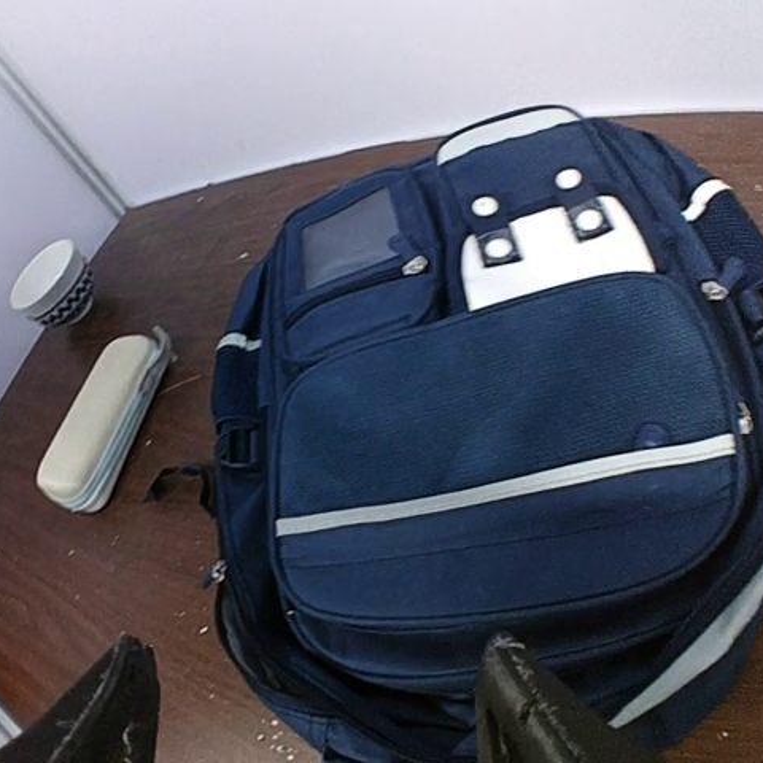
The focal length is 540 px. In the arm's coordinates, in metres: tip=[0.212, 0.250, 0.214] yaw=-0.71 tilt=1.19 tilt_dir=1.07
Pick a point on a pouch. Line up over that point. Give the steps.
Pouch: at (104, 422)
Going straight down, the gripper lands at: (469, 709)
Offset right in the image ≈ -0.285 m
Offset up in the image ≈ 0.255 m
Image right, in the arm's axes = (cos(yaw), sin(yaw)) = (cos(-0.71), sin(-0.71)) = (0.758, -0.652)
Image up, in the arm's axes = (-sin(yaw), cos(yaw)) = (0.652, 0.758)
Move = offset right × image right + offset up × image up = -0.285 × (0.758, -0.652) + 0.255 × (0.652, 0.758) = (-0.050, 0.379) m
Goal = tip + move = (0.212, 0.250) + (-0.050, 0.379) = (0.162, 0.629) m
Distance to move = √((-0.050)² + 0.379²) = 0.382 m
Lined up before moving (within 0.02 m)? 0.382 ≥ 0.02, so no
